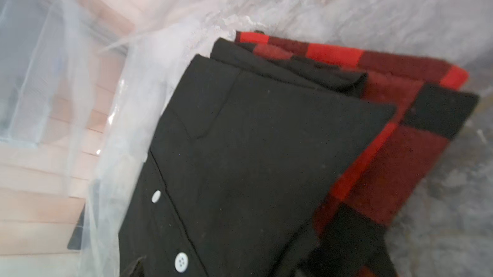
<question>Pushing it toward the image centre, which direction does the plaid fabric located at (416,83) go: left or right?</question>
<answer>Left.</answer>
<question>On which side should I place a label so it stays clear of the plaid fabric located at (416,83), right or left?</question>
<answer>Left.</answer>
